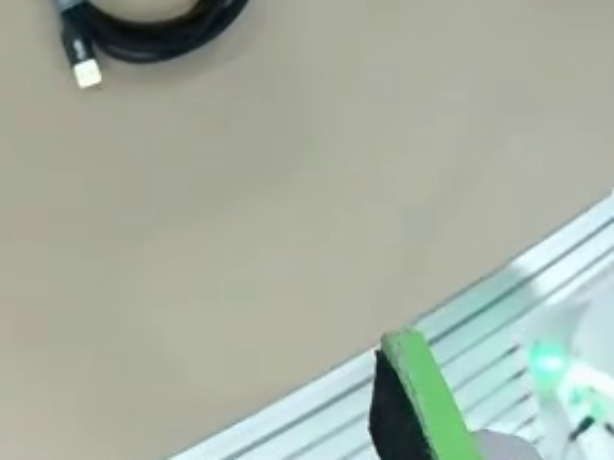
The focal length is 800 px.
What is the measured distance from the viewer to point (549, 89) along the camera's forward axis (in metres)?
0.588

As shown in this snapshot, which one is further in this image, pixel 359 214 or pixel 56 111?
pixel 359 214

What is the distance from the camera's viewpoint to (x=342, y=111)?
511 millimetres

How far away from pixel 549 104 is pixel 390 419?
50.2cm

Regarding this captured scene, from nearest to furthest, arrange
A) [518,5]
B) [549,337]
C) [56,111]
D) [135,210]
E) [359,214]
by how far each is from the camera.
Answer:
[56,111] < [135,210] < [359,214] < [518,5] < [549,337]

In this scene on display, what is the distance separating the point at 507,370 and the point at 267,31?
47.0cm

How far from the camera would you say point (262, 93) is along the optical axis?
0.485 metres

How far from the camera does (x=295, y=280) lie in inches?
20.06

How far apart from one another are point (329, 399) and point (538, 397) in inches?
9.80

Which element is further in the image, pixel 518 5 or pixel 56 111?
pixel 518 5

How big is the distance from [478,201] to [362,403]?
24.7 cm

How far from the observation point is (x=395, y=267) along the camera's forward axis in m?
0.542

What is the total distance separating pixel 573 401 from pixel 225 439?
1.232ft

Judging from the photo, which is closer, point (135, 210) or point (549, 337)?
point (135, 210)

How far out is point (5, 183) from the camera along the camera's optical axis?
0.423 metres

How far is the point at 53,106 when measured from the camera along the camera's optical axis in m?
0.430

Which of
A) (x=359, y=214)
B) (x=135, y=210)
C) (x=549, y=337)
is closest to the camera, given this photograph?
(x=135, y=210)

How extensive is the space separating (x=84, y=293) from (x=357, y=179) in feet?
0.621

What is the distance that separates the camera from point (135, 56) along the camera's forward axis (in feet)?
1.413

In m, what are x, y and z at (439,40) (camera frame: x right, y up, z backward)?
(0.094, 0.128, -0.538)

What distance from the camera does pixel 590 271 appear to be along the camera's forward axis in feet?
2.730

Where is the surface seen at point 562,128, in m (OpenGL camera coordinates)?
(0.200, 0.074, -0.598)

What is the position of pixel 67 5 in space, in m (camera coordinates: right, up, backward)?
(-0.129, 0.122, -0.409)
